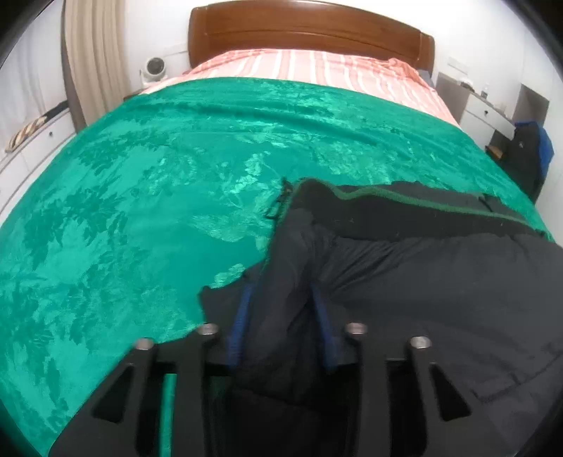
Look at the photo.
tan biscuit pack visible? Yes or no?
no
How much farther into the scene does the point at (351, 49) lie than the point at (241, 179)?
31.9 inches
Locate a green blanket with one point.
(140, 193)
